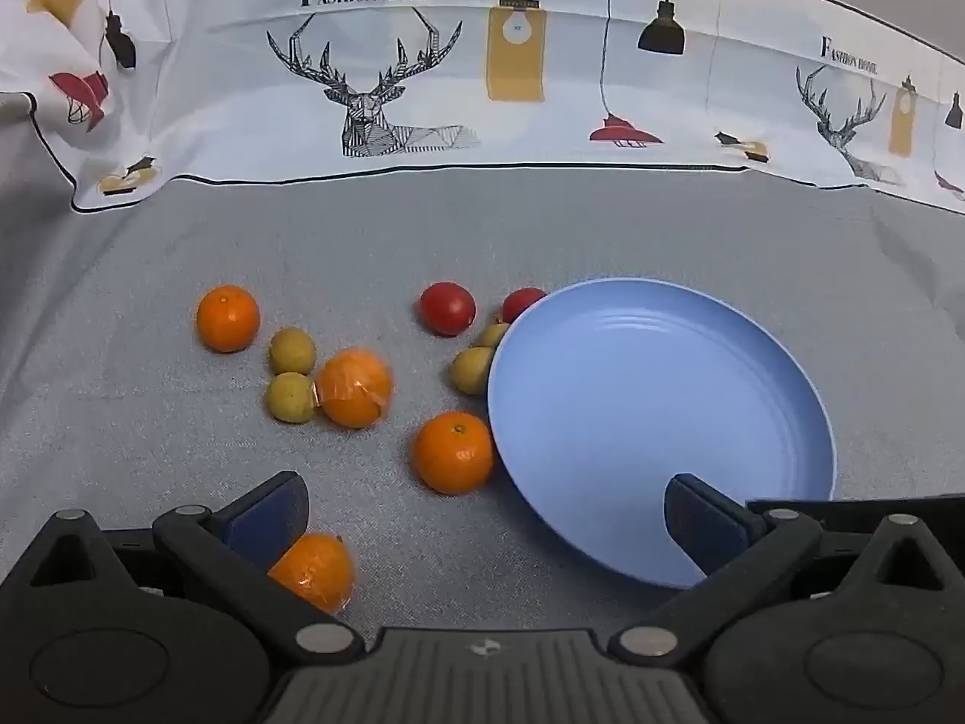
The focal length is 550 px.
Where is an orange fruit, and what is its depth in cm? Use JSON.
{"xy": [453, 446], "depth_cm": 25.1}
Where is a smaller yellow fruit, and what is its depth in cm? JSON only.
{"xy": [469, 369], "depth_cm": 29.7}
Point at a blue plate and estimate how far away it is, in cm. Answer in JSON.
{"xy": [622, 386], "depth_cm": 30.3}
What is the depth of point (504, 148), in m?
0.487
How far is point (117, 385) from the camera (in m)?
0.271
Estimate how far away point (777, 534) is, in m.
0.083
